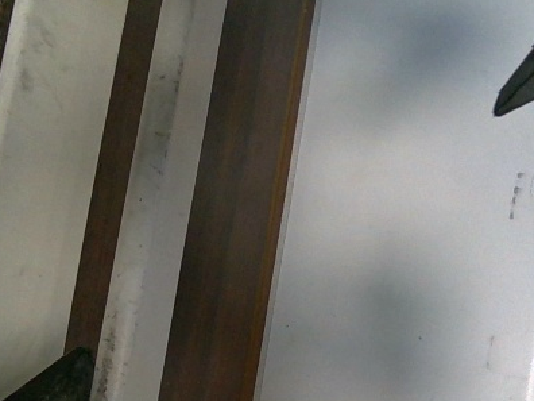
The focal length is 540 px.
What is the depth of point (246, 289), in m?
0.239
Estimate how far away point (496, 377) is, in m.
0.225
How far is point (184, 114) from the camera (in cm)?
9.7
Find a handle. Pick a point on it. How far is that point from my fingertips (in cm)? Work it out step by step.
Where the fingertips would meet: at (312, 385), depth: about 10.2 cm
Handle: at (158, 211), depth: about 9.3 cm
Forward = object depth - fingertip depth = 9.3 - 10.2 = -0.9 cm
Right of the fingertips: about -2.7 cm
Down from the fingertips: about -3.2 cm
Distance = sqrt(forward^2 + right^2 + down^2) = sqrt((-0.9)^2 + (-2.7)^2 + (-3.2)^2) = 4.3 cm
